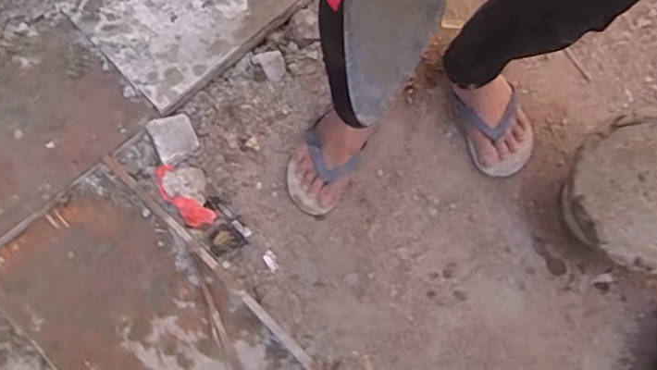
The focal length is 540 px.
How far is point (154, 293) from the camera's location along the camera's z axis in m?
0.867

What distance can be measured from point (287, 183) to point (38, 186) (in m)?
0.424

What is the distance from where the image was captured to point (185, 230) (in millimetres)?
870

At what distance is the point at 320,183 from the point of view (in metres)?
0.935

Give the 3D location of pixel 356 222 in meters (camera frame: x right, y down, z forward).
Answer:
(0.048, 0.066, 0.947)

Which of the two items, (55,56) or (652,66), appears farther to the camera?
(652,66)

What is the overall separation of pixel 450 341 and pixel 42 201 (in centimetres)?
72.2

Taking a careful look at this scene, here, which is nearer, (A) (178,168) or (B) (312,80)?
(A) (178,168)

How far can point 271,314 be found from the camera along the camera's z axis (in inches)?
34.87

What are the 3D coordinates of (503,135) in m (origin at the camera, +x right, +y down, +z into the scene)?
(0.307, -0.087, 0.969)

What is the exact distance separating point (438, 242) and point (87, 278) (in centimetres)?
60.1

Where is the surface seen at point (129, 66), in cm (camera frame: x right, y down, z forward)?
(-35.8, -21.2, 94.5)

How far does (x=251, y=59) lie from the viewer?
1.006 meters

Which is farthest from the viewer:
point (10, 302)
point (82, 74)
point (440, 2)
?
point (82, 74)

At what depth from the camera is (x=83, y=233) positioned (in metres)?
0.890

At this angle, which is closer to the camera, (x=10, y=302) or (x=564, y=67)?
(x=10, y=302)

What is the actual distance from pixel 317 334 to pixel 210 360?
0.588ft

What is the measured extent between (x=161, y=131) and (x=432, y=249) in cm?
51.9

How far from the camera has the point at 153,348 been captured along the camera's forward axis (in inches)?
33.25

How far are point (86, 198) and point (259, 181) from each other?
0.983ft

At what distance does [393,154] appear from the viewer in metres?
0.997

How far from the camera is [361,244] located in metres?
0.930

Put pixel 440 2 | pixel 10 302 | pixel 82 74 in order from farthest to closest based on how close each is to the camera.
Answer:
pixel 82 74 > pixel 10 302 > pixel 440 2
